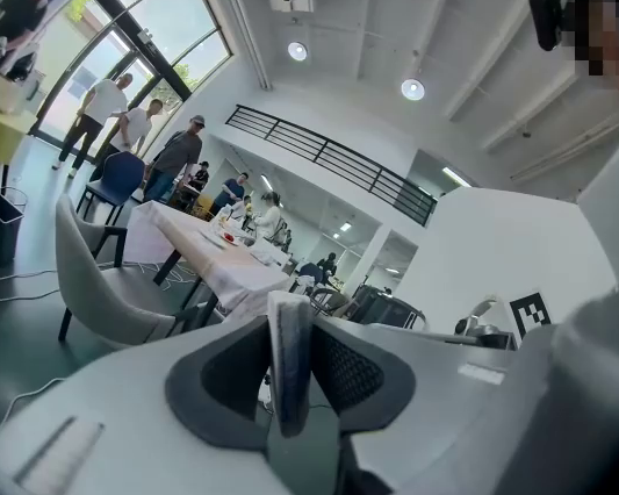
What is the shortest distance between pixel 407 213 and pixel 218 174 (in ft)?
18.662

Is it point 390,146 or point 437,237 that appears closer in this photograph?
point 437,237

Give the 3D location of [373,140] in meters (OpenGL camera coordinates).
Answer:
(1.689, 2.703, -3.929)

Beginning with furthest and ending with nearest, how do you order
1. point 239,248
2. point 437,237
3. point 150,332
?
point 437,237
point 239,248
point 150,332

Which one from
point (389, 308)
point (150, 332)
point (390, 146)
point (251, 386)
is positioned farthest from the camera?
point (390, 146)

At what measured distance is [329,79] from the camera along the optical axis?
146.92 inches

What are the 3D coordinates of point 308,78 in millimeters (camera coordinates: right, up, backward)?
(99, 4978, -3880)

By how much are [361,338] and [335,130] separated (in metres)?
4.960

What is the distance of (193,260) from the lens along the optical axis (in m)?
0.578

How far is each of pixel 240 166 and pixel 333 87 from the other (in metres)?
3.869

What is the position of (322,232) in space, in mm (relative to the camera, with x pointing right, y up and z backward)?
(406, 455, -5503)

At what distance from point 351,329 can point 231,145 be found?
548.3 cm

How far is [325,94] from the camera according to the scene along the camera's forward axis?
3995 millimetres

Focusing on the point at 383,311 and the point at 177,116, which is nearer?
the point at 383,311

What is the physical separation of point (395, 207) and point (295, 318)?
4352mm

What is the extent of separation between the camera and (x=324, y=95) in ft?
13.099

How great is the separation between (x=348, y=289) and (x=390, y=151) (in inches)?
138.87

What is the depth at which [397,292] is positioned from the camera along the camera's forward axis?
344.2 centimetres

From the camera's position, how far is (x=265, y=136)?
157.94 inches

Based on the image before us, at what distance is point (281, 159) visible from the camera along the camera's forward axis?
3922mm

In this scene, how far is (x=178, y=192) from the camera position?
2.983 meters

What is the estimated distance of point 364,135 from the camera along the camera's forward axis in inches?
154.90

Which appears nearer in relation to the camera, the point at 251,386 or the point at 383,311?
the point at 251,386
